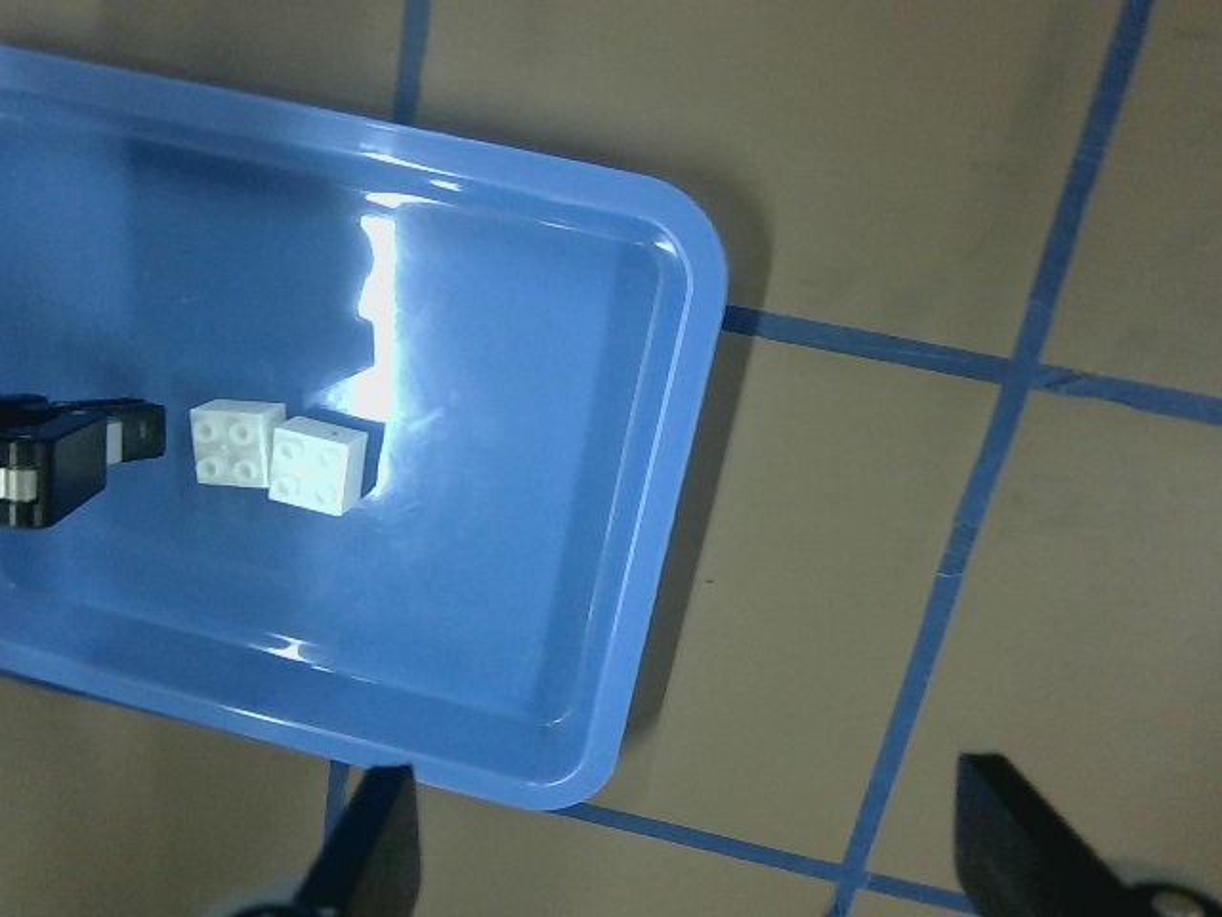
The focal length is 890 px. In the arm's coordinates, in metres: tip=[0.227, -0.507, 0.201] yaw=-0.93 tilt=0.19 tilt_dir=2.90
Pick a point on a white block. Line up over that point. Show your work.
White block: pixel (316, 457)
Going straight down, the gripper lands at: (720, 483)
Gap right in the picture ≈ -0.161 m
Gap up in the picture ≈ 0.014 m
Picture right, in the arm's axes = (cos(yaw), sin(yaw)) = (cos(-0.93), sin(-0.93)) = (0.598, -0.802)
Picture up, in the arm's axes = (-sin(yaw), cos(yaw)) = (0.802, 0.598)
Move = gap right · picture right + gap up · picture up = -0.161 · (0.598, -0.802) + 0.014 · (0.802, 0.598) = (-0.085, 0.137) m
Target = tip + move = (0.227, -0.507) + (-0.085, 0.137) = (0.142, -0.370) m
Distance to move = √((-0.085)² + 0.137²) = 0.161 m
Lined up before the move (within 0.02 m)? 0.161 ≥ 0.02, so no
